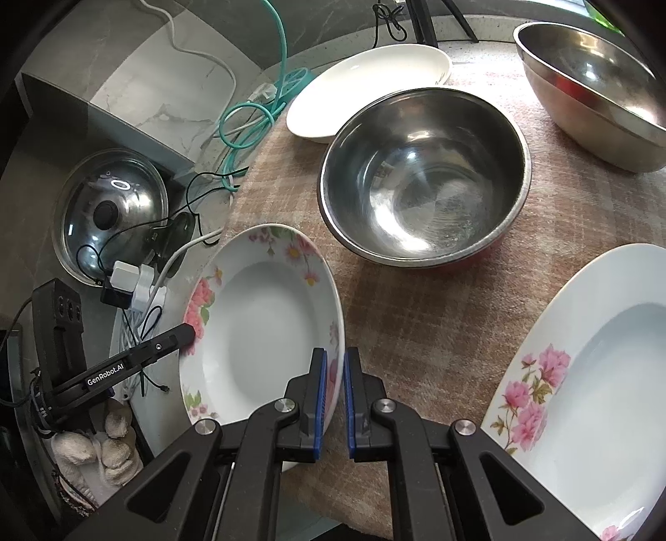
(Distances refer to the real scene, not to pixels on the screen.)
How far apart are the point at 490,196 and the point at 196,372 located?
0.259 m

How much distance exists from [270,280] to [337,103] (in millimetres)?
220

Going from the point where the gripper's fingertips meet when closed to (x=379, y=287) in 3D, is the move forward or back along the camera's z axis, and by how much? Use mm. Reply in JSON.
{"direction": "forward", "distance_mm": 34}

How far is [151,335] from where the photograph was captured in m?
0.407

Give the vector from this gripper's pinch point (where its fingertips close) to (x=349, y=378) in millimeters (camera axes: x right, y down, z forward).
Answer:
(5, -1, -32)

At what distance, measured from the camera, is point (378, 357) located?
0.497 feet

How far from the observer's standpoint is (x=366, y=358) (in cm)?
15.6

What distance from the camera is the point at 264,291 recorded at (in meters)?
0.196

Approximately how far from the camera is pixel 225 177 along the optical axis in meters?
0.367

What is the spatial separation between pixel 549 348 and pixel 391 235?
0.345 feet

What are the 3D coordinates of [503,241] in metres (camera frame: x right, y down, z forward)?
(0.101, -0.029, 0.127)

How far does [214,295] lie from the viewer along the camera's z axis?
8.44 inches

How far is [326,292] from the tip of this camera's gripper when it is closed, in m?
0.039

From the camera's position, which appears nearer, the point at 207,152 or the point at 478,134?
the point at 478,134

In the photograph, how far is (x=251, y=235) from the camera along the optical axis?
0.186 metres

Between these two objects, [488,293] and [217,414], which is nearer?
[488,293]

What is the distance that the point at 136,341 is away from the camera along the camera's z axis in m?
0.404

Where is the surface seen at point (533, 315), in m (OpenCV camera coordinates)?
(0.108, 0.014, 0.109)

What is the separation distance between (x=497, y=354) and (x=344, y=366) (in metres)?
0.084

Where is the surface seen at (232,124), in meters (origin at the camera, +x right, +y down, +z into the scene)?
(-0.211, -0.342, 0.424)

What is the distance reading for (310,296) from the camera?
6.43 inches

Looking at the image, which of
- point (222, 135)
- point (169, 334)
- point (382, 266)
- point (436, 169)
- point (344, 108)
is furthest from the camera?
point (222, 135)

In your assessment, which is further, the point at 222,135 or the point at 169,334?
the point at 222,135

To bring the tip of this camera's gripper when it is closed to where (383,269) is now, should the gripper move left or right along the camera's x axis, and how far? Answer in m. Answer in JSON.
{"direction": "right", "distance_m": 0.031}

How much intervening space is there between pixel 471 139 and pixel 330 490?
9.55 inches

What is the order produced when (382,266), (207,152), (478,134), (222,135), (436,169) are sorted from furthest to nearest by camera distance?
(207,152) > (222,135) > (382,266) > (436,169) > (478,134)

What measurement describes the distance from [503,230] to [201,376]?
24.3 centimetres
